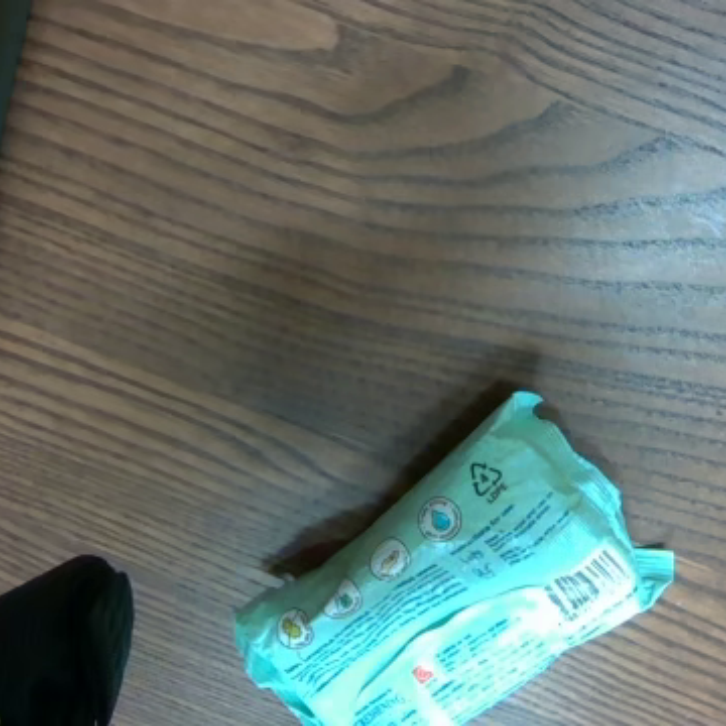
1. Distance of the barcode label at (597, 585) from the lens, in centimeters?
19.7 cm
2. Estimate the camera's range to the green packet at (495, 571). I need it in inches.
7.6 in
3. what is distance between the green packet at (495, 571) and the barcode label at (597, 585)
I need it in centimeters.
3.2 cm
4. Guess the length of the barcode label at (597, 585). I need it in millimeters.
24 mm
